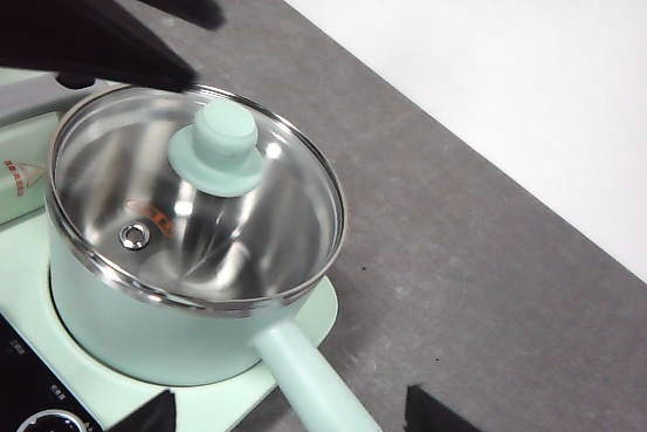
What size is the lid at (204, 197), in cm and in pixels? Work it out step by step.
Real size ≈ 15.3 cm
Opposite edges: (50, 173), (342, 220)
Size in the image = √((342 - 50)² + (220 - 173)²) = 296 px
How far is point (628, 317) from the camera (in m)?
0.579
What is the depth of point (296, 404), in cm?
26.7
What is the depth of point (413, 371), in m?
0.442
